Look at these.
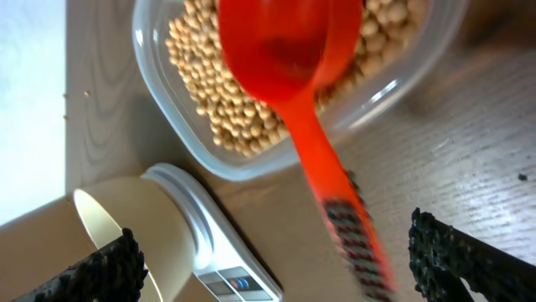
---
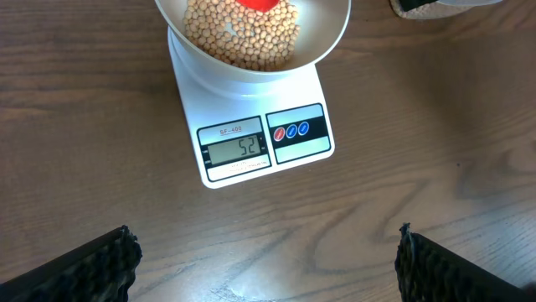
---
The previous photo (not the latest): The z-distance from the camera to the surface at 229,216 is 31.8 cm.
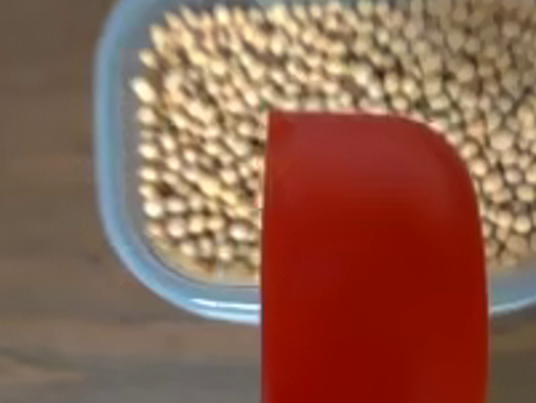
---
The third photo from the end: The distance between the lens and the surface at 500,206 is 14.4 cm.
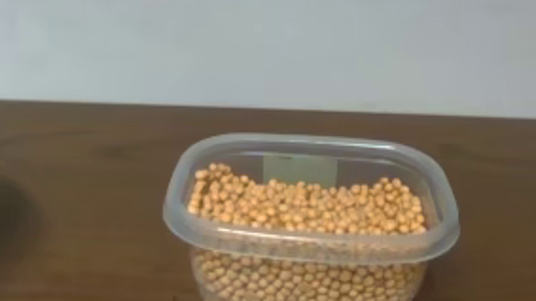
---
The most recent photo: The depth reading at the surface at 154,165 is 51.1 cm.
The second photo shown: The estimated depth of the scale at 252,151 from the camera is 28.3 cm.
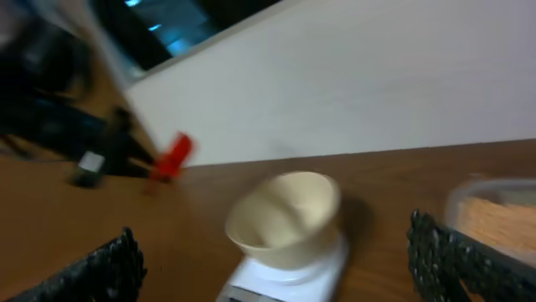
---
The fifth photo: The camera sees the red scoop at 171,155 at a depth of 35.1 cm.
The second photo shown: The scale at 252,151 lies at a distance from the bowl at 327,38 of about 12.9 cm.
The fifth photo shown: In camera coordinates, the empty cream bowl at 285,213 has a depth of 47.2 cm.
